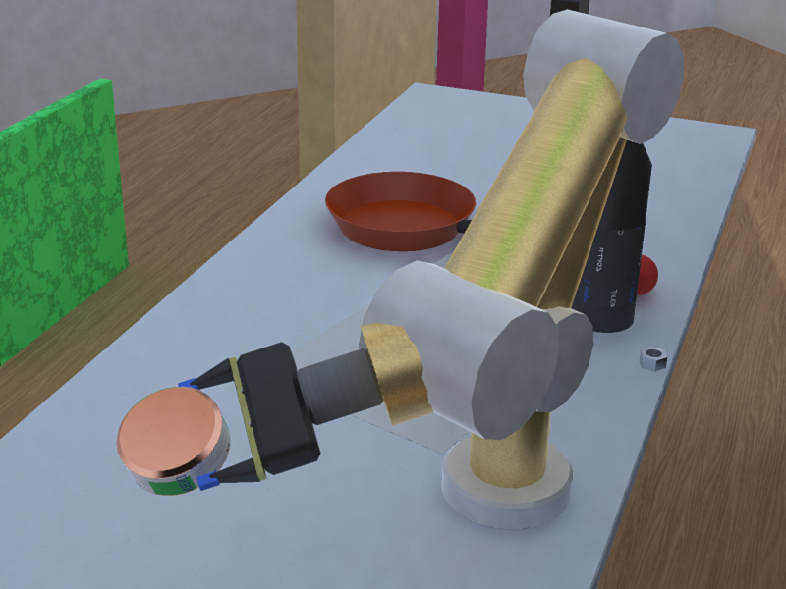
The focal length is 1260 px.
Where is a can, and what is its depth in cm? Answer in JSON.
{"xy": [173, 440], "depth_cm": 98.0}
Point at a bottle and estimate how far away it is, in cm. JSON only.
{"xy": [617, 246], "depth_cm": 166.9}
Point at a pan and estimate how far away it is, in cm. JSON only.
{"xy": [400, 210], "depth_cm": 207.4}
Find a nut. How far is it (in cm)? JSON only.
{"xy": [652, 358], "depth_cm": 163.7}
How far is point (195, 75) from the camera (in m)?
4.534
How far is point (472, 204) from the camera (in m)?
2.009
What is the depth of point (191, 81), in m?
4.538
